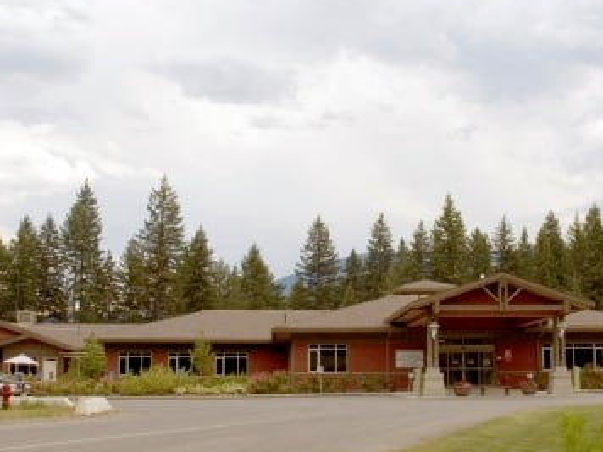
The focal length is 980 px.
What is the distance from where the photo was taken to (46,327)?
237ft

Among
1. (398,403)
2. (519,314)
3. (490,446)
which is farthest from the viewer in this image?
(519,314)

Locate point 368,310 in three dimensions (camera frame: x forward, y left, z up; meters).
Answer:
(57.65, -3.96, -5.01)

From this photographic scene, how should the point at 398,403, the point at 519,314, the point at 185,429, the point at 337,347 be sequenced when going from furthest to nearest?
the point at 337,347 > the point at 519,314 > the point at 398,403 > the point at 185,429

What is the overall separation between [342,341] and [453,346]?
6150 millimetres

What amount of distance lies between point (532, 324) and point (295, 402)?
1802 cm

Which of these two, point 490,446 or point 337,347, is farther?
point 337,347

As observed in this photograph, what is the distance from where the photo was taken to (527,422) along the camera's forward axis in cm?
2329

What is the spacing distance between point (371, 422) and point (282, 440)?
571 cm

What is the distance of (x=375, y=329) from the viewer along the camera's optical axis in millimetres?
53381

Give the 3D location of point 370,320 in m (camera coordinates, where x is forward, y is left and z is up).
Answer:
(54.54, -3.84, -5.31)

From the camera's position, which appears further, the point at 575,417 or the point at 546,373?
the point at 546,373

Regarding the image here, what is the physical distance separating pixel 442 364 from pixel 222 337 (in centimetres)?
1356

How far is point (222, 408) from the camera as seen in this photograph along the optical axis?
34.5 meters

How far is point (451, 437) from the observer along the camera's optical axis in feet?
61.3

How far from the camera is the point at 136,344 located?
196 feet

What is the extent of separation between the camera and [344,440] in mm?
19148

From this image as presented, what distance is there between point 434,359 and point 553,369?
585 centimetres

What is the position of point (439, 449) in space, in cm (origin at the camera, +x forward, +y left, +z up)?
(1611, -229, -372)

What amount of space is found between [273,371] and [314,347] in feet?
13.2

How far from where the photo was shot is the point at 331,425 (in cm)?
2386

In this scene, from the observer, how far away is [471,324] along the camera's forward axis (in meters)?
53.1

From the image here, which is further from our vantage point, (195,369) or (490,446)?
(195,369)
